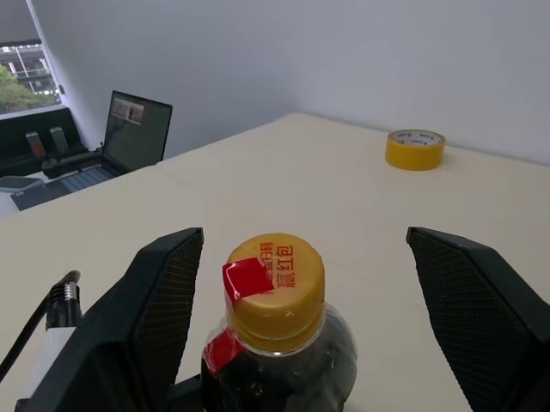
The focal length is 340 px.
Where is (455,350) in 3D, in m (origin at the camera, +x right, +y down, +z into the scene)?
(0.044, 0.034, 0.079)

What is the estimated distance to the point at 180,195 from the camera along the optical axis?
0.494 metres

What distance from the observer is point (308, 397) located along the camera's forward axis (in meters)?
0.106

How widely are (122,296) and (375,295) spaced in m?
0.276

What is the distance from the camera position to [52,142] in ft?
5.262

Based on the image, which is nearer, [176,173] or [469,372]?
[469,372]

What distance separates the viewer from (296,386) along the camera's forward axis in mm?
104

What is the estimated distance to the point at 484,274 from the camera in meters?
0.070

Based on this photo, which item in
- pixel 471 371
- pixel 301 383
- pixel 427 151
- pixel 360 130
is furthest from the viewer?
pixel 360 130

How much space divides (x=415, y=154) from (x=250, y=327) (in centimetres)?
47.8

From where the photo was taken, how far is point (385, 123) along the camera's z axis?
664 millimetres

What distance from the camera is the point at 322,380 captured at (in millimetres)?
108

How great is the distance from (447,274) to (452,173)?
0.477m

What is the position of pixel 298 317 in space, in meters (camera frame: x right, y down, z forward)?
(0.007, 0.029, 0.090)

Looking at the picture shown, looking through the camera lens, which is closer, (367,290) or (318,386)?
(318,386)

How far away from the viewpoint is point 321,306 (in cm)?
9.9

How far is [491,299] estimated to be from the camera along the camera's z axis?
6.7 cm

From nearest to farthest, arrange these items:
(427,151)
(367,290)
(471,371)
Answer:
(471,371) < (367,290) < (427,151)

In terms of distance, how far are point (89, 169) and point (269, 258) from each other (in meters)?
0.961

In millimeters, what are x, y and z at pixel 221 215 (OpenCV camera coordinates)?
(-65, 9, 442)

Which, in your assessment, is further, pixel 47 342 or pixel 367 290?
pixel 367 290

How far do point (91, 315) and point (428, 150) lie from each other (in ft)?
1.710
